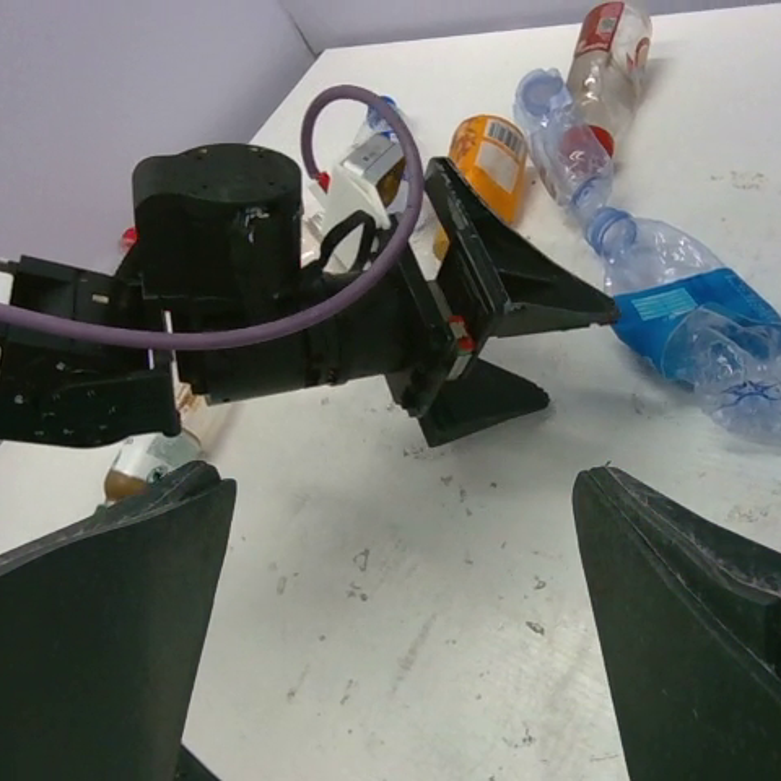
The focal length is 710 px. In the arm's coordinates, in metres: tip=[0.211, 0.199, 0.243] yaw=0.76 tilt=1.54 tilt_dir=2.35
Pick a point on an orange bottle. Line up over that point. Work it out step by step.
Orange bottle: at (484, 147)
Going straight down, the gripper lands at: (641, 723)
Error right in the picture ≈ -0.030 m
Error up in the picture ≈ 0.398 m
Picture right, in the arm's axes = (cos(yaw), sin(yaw)) = (cos(0.76), sin(0.76)) = (0.725, 0.689)
Picture up, in the arm's axes = (-sin(yaw), cos(yaw)) = (-0.689, 0.725)
Move = error right × picture right + error up × picture up = -0.030 × (0.725, 0.689) + 0.398 × (-0.689, 0.725) = (-0.296, 0.268) m
Target = tip + move = (0.211, 0.199) + (-0.296, 0.268) = (-0.085, 0.467) m
Distance to move = √((-0.296)² + 0.268²) = 0.399 m
Lined up to begin with (within 0.02 m)? 0.399 ≥ 0.02, so no
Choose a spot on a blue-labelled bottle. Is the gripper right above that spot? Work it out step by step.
Blue-labelled bottle: at (700, 324)
Going straight down, the gripper lands at: (641, 723)
Error right in the picture ≈ 0.077 m
Error up in the picture ≈ 0.187 m
Picture right, in the arm's axes = (cos(yaw), sin(yaw)) = (cos(0.76), sin(0.76)) = (0.725, 0.689)
Picture up, in the arm's axes = (-sin(yaw), cos(yaw)) = (-0.689, 0.725)
Move = error right × picture right + error up × picture up = 0.077 × (0.725, 0.689) + 0.187 × (-0.689, 0.725) = (-0.073, 0.189) m
Target = tip + move = (0.211, 0.199) + (-0.073, 0.189) = (0.138, 0.388) m
Distance to move = √((-0.073)² + 0.189²) = 0.203 m
Lined up (within 0.02 m)? 0.203 ≥ 0.02, so no
